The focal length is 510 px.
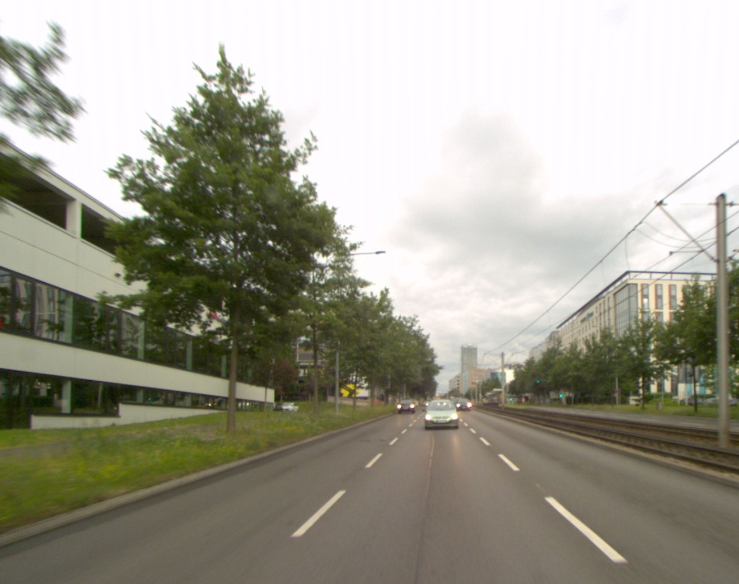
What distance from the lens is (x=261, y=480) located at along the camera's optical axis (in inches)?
425

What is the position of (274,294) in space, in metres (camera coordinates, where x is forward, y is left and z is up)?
(17.89, 3.05, -0.20)

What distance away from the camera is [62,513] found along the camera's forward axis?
734cm

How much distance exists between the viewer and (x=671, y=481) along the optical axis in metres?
8.10

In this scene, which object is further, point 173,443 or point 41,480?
point 173,443

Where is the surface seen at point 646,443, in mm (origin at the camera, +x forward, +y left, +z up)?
(15891, -9563, -5069)

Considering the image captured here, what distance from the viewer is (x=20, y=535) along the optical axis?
6.39 metres

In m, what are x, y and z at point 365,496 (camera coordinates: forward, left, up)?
(8.44, 0.06, -3.55)

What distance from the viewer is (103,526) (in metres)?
7.22

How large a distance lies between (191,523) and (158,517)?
31.6 inches

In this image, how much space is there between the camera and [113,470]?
10.9 meters

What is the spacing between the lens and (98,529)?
7052mm

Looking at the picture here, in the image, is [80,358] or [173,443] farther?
[80,358]

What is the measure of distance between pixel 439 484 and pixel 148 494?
517 centimetres

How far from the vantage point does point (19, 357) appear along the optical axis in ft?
74.5

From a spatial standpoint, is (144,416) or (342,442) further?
(144,416)

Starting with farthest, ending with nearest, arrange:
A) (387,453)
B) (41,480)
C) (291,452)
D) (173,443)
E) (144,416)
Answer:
(144,416) > (291,452) > (387,453) > (173,443) > (41,480)

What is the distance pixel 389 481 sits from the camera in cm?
980

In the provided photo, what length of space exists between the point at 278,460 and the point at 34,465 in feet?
18.5

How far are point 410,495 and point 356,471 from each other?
3496 millimetres

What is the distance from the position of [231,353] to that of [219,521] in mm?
10425

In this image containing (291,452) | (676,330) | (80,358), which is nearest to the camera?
(291,452)

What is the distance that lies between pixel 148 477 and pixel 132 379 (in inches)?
868
